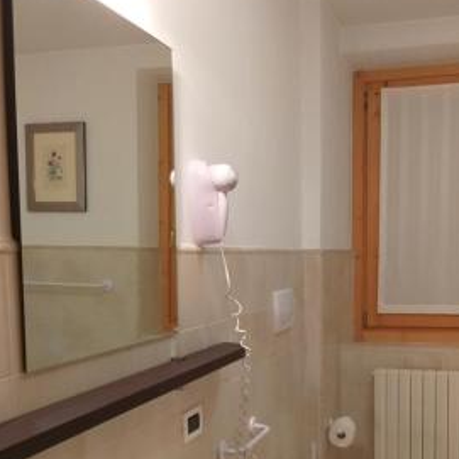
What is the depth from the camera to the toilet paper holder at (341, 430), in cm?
283.8
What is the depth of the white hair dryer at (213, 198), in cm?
169.0
